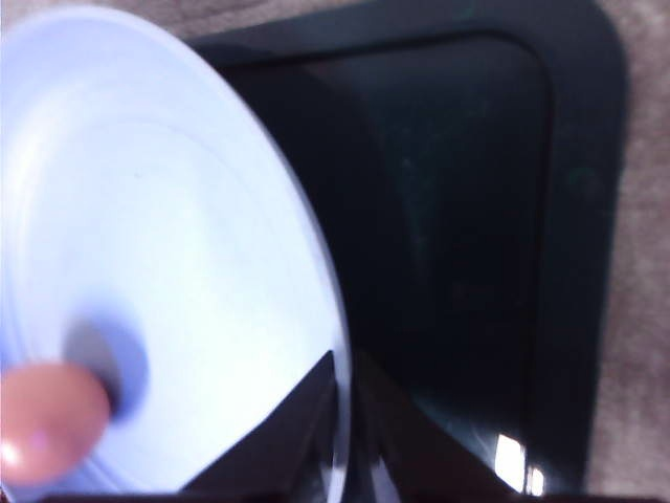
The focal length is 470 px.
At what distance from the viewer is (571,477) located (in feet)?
0.330

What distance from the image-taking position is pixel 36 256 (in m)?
0.200

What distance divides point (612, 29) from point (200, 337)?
0.140 metres

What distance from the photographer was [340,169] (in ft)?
0.401

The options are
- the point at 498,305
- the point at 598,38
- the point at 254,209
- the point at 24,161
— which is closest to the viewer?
the point at 598,38

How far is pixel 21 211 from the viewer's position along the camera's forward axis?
0.634ft

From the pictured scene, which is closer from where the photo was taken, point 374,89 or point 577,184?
point 577,184

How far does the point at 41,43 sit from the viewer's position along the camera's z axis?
14.6 cm

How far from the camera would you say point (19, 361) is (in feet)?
0.702

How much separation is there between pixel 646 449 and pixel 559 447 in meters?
0.016

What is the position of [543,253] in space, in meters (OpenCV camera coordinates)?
(0.041, 0.001, 0.096)

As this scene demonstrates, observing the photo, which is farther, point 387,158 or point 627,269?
point 387,158

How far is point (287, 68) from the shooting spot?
0.126 meters

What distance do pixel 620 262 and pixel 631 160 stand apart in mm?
20

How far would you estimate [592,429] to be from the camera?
99mm

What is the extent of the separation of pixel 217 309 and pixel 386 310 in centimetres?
6.0

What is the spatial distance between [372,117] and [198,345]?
0.316 feet

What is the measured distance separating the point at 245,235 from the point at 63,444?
0.356 feet

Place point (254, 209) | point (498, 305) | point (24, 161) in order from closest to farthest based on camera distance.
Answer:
1. point (498, 305)
2. point (254, 209)
3. point (24, 161)

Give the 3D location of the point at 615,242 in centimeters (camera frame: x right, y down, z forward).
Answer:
(5.3, -0.2, 9.4)

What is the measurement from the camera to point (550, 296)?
0.097 metres

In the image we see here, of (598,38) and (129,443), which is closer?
(598,38)

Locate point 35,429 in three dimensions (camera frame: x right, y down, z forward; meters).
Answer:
(-0.108, 0.063, 0.166)
